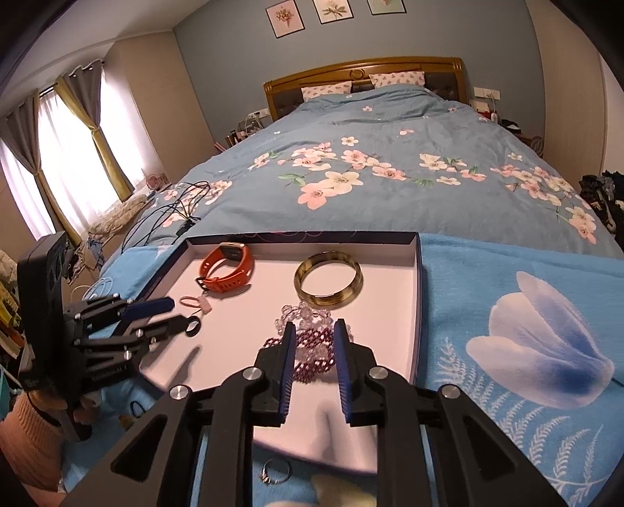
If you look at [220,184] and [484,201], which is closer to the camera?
[484,201]

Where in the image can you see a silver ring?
(275, 475)

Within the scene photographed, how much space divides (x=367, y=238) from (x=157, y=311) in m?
0.220

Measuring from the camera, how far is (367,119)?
1.031 metres

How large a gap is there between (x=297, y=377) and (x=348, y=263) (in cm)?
11.7

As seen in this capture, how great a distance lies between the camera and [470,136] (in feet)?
2.261

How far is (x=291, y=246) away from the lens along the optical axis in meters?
0.248

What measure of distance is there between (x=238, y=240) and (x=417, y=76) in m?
1.912

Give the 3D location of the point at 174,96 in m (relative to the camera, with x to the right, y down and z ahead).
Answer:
(-1.519, -1.901, 1.769)

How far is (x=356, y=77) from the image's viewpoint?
4.836 ft

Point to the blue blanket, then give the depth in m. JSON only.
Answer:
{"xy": [507, 304], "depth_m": 0.147}

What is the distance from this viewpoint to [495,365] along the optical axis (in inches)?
4.76

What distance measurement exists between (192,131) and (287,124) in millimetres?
1576

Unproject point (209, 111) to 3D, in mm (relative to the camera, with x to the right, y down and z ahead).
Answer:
(-1226, -1871, 2170)

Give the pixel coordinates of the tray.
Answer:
(414,296)

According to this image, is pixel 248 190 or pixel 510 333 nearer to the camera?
pixel 510 333

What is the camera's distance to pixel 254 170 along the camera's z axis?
66.0cm

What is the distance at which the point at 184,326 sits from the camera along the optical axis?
0.626 ft

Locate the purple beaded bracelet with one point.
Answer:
(312, 351)

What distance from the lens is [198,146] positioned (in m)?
2.286

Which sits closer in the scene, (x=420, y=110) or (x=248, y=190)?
(x=248, y=190)
